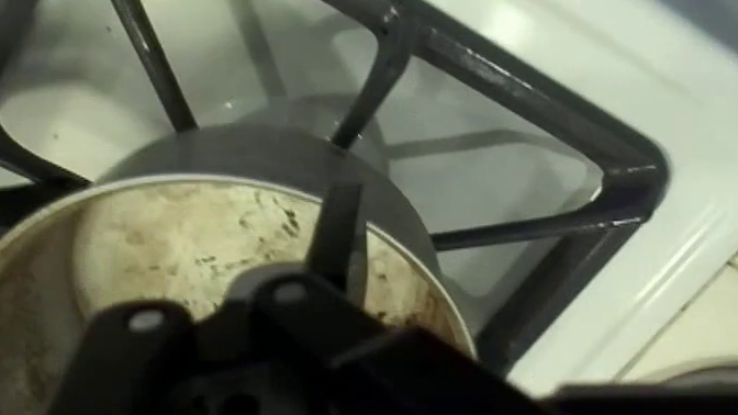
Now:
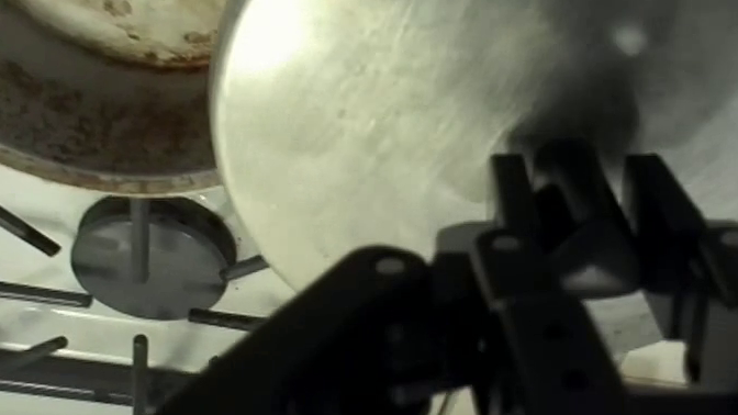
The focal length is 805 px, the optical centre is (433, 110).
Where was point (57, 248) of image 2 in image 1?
out of view
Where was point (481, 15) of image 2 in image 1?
out of view
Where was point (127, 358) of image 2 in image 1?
out of view
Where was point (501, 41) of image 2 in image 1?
out of view
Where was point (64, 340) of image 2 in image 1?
out of view
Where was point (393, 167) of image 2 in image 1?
out of view
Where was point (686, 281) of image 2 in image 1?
on the gripper
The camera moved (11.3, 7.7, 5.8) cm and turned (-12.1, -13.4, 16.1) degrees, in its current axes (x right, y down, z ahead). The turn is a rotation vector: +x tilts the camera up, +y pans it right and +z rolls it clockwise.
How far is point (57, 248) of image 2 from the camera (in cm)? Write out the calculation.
Same point in image 1: out of view, so can't triangulate
Estimated depth ≈ 40.5 cm
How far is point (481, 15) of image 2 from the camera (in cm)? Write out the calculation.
Same point in image 1: out of view, so can't triangulate
Estimated depth ≈ 15.5 cm
